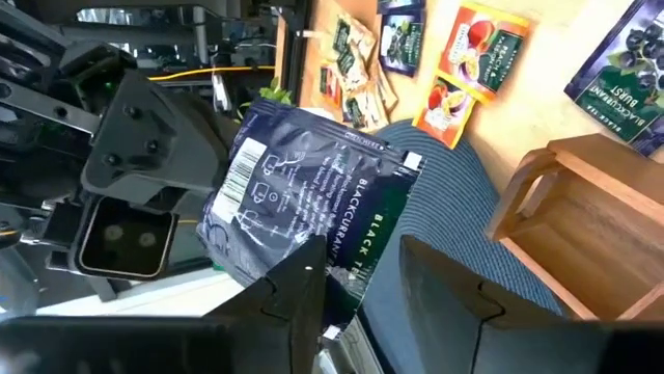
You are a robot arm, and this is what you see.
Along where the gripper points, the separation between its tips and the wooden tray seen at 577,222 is 108 millimetres.
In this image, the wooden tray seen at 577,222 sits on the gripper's right.
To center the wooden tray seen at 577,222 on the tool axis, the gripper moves 153 millimetres to the right and 42 millimetres down.
